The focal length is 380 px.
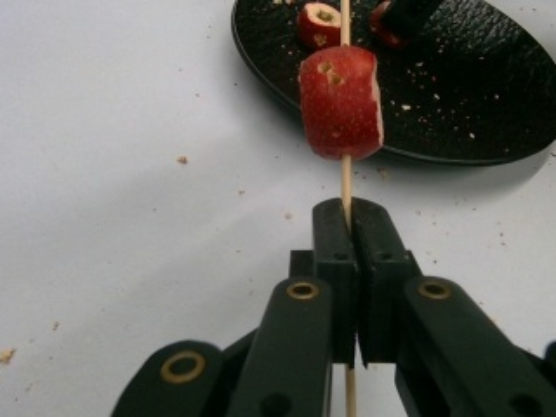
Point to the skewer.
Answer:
(343, 179)

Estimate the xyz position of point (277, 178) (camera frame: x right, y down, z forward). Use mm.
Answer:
(0, -14, 180)

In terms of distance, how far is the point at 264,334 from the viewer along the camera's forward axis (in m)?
0.06

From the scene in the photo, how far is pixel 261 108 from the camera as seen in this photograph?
207mm

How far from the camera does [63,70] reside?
207mm

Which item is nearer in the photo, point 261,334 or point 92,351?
point 261,334

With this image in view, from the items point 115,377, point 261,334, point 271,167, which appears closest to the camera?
point 261,334

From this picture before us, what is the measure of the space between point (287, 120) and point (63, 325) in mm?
136

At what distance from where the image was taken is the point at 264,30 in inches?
8.70

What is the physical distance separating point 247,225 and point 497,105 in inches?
6.61

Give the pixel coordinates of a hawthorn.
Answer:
(339,103)

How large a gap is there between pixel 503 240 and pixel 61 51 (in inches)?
9.92

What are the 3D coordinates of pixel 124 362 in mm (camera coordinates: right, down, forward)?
(-50, 50, 127)

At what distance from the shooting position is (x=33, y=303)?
136 millimetres

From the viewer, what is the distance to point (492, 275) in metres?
0.16

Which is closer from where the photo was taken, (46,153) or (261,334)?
(261,334)

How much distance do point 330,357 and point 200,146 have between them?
0.14m

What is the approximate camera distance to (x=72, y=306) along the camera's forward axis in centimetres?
13.6

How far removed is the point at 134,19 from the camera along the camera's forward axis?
0.24 m
